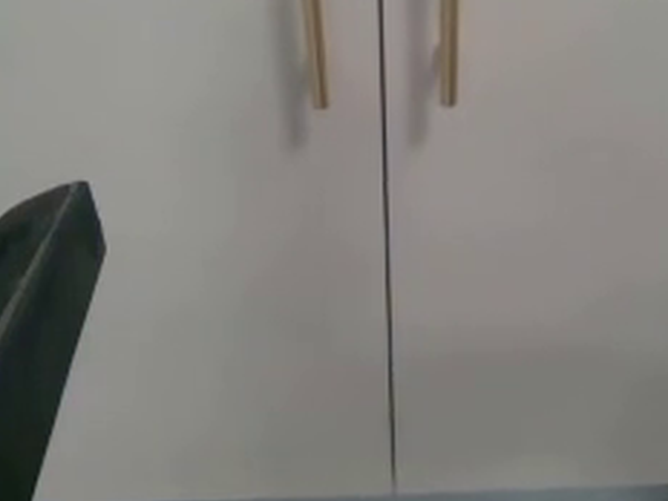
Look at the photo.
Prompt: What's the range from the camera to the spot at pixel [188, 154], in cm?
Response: 65.4 cm.

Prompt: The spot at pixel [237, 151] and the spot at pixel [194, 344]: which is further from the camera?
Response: The spot at pixel [194, 344].

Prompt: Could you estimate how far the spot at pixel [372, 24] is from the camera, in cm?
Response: 58.5 cm.

